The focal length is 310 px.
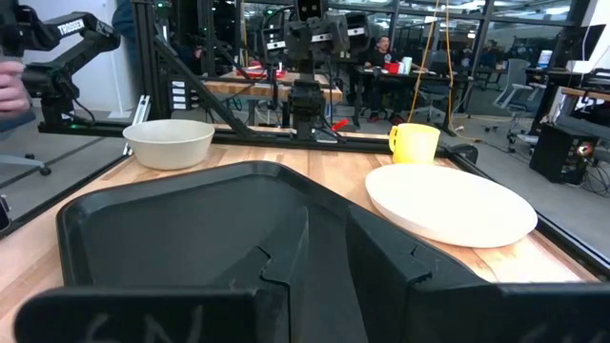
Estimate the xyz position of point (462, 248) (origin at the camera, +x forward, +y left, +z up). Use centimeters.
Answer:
(41.6, -21.4, -10.3)

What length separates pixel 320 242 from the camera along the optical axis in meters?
0.40

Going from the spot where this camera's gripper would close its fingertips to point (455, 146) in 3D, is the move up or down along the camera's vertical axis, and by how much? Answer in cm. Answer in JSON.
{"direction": "up", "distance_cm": 8.2}

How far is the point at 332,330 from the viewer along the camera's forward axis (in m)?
0.28

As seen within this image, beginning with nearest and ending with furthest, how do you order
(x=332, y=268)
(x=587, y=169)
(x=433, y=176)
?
(x=332, y=268) < (x=433, y=176) < (x=587, y=169)

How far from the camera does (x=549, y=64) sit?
361.3cm

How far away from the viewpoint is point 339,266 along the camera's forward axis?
0.36 meters

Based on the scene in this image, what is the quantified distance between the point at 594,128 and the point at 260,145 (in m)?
3.77

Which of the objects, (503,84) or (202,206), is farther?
(503,84)

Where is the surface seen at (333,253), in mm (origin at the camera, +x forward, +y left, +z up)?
(384, -36, -102)

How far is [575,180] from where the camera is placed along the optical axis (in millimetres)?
2994

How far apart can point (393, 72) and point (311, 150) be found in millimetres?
3091

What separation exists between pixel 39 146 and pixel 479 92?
5511mm

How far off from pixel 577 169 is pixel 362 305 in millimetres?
3871

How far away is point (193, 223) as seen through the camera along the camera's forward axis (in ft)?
1.40

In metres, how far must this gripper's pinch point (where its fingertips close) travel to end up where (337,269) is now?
0.27

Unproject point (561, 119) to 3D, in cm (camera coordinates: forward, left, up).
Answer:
(325.7, -273.8, 55.5)

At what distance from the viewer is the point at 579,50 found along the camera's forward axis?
3.40 meters

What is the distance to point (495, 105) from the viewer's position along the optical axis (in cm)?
439.6

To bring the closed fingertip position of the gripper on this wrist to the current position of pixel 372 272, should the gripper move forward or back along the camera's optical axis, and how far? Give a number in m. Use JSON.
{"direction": "back", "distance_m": 0.031}

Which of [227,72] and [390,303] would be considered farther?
[227,72]

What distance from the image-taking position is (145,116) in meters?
0.71

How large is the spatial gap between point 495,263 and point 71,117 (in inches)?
37.61

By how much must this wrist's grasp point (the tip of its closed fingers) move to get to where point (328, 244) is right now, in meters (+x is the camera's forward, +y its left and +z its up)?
(0.293, -0.021, -0.076)

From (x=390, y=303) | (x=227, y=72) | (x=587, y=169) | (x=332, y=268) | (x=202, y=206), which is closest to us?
(x=390, y=303)

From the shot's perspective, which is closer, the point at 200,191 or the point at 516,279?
the point at 516,279

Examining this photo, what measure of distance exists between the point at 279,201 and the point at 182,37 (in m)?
1.95
